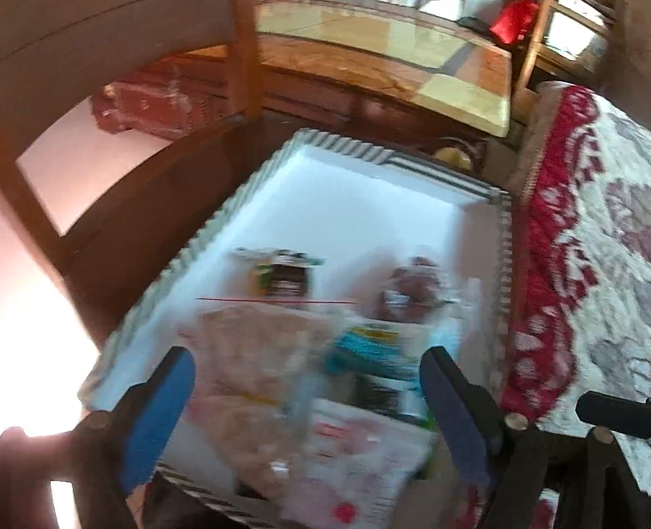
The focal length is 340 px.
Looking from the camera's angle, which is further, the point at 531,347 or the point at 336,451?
the point at 531,347

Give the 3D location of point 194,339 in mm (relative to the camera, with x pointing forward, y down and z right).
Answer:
(183, 44, -76)

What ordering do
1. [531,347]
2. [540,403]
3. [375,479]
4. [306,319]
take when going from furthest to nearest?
1. [531,347]
2. [540,403]
3. [306,319]
4. [375,479]

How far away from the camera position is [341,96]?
60.5 centimetres

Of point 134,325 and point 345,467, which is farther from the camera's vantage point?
point 134,325

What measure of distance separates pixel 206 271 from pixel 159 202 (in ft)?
0.393

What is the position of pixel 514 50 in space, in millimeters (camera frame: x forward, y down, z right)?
(1112, -945, 860)

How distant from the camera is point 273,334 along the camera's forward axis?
0.170 m

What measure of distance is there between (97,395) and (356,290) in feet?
0.656

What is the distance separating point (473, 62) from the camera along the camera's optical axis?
28.21 inches

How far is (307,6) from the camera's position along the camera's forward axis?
1047mm

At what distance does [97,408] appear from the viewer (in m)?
0.163

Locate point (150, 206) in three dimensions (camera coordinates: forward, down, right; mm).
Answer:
(307, -59, -178)

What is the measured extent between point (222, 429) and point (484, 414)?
0.392 feet

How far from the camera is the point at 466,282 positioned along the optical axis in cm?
27.1

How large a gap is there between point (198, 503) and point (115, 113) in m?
1.352

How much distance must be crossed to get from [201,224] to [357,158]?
173 millimetres

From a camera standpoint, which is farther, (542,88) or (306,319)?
(542,88)

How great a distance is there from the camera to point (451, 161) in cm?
57.9

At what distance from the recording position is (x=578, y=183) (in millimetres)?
413

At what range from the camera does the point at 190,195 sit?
0.322m

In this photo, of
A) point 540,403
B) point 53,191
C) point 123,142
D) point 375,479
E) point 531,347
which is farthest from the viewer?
point 123,142

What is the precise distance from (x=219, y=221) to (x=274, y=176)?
0.293ft
